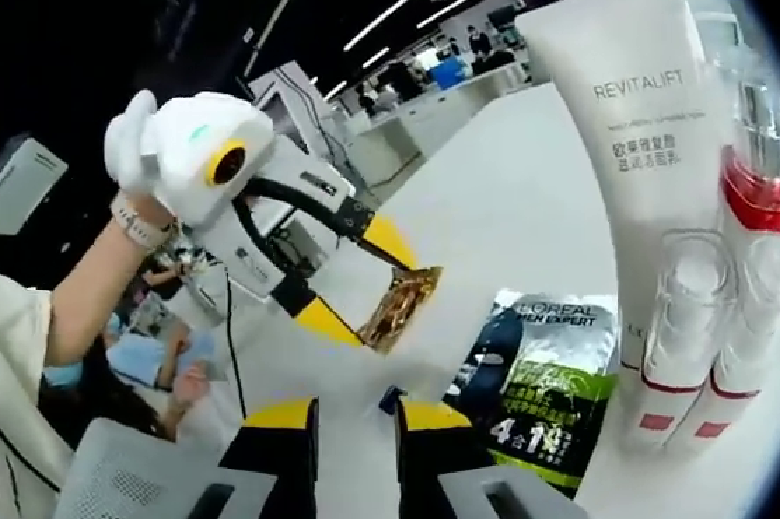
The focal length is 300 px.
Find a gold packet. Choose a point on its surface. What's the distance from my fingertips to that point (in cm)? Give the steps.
Where the fingertips would meet: pixel (382, 389), depth ≈ 12.8 cm
Gold packet: pixel (413, 287), depth ≈ 18.7 cm
Forward = object depth - fingertip depth = 18.7 - 12.8 = 5.9 cm
Right of the fingertips ≈ 2.4 cm
Down from the fingertips ≈ -4.3 cm
Total distance = √(forward² + right² + down²) = √(5.9² + 2.4² + (-4.3)²) = 7.7 cm
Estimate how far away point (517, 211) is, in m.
0.316
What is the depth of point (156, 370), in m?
1.056
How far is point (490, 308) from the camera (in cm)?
23.7
